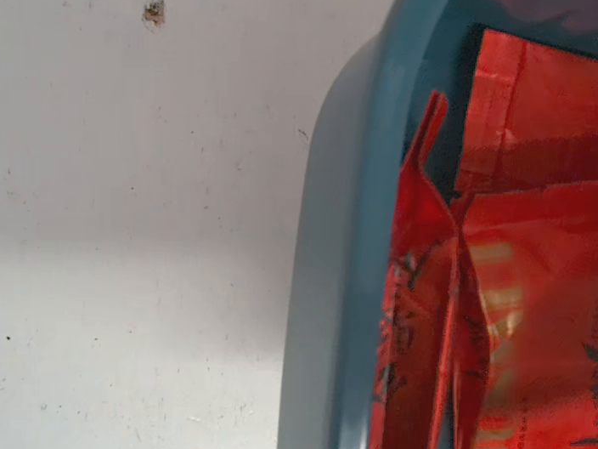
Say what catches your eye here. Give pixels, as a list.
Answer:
- storage box [333,207]

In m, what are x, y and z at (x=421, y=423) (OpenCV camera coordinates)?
(0.029, 0.043, 0.142)

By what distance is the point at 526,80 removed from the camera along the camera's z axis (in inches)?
6.38

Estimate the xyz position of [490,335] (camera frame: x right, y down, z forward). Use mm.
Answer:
(49, 26, 151)

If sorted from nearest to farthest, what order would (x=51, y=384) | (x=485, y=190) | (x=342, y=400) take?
(x=342, y=400)
(x=485, y=190)
(x=51, y=384)

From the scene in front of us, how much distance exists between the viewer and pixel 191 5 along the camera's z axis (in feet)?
0.783

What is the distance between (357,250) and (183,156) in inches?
6.54

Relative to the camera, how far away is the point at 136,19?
0.235m

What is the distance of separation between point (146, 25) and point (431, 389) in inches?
6.99

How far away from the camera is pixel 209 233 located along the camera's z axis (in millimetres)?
241

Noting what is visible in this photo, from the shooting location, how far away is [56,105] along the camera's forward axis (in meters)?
0.230

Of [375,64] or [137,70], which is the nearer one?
[375,64]

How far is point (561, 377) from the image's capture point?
0.159 metres

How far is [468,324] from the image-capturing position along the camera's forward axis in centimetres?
15.0

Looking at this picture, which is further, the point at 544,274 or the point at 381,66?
the point at 544,274

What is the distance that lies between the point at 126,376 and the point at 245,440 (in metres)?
0.054

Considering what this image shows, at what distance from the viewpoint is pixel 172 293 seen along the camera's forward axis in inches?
9.40

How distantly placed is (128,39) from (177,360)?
0.127 m
